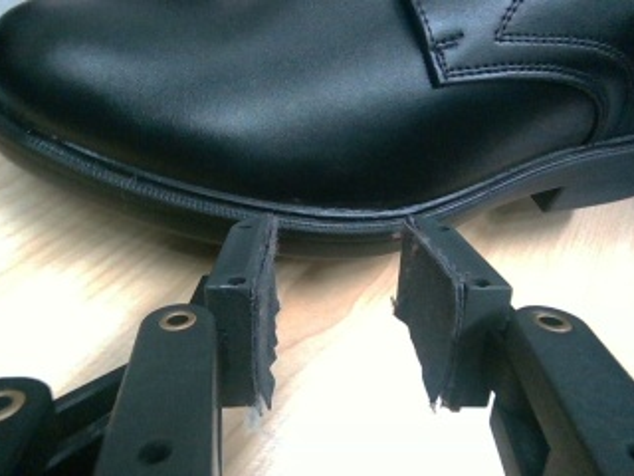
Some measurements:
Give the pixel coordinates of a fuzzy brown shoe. No fuzzy brown shoe in view.
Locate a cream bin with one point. Cream bin not visible.
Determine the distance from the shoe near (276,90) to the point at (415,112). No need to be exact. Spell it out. Four centimetres.
